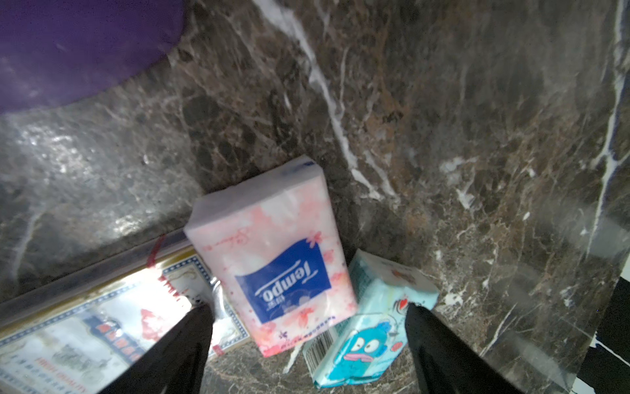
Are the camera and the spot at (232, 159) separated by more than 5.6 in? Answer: no
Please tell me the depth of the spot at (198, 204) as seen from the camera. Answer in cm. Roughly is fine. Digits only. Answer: 9
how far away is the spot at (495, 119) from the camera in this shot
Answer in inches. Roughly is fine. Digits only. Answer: 5
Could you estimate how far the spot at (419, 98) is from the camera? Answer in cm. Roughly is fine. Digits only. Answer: 11
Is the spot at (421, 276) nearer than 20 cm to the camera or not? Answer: yes
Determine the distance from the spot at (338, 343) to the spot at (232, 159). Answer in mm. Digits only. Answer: 102
